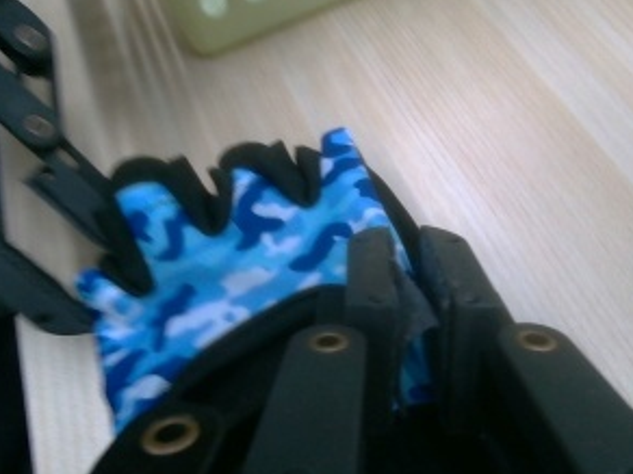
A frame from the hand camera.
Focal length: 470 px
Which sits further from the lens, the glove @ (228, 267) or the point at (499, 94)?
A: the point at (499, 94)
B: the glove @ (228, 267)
A
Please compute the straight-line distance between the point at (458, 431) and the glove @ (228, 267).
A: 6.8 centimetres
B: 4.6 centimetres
A
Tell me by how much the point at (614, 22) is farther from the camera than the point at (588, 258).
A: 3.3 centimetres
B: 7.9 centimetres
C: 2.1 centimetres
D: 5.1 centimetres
A
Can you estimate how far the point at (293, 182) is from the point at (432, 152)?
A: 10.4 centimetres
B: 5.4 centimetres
B
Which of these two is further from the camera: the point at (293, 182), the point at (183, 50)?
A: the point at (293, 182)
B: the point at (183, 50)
B
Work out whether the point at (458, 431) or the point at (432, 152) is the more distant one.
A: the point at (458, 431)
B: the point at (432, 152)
B
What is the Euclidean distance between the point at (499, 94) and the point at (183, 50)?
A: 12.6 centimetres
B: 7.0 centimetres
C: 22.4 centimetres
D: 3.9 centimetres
A
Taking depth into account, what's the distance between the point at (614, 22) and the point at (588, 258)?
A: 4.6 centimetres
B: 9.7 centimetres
B
